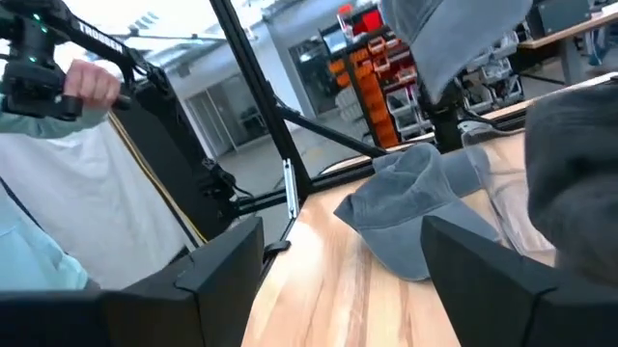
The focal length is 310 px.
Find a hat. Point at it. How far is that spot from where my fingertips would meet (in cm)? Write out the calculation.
Where the fingertips would meet: pixel (341, 229), depth ≈ 10.9 cm
Hat: pixel (407, 193), depth ≈ 41.7 cm
Forward = object depth − fingertip depth = 41.7 − 10.9 = 30.8 cm
Right of the fingertips ≈ 11.7 cm
Down from the fingertips ≈ 0.5 cm
Total distance = √(forward² + right² + down²) = √(30.8² + 11.7² + 0.5²) = 33.0 cm
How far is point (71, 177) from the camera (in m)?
2.04
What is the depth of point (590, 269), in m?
0.18
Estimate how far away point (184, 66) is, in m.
5.01
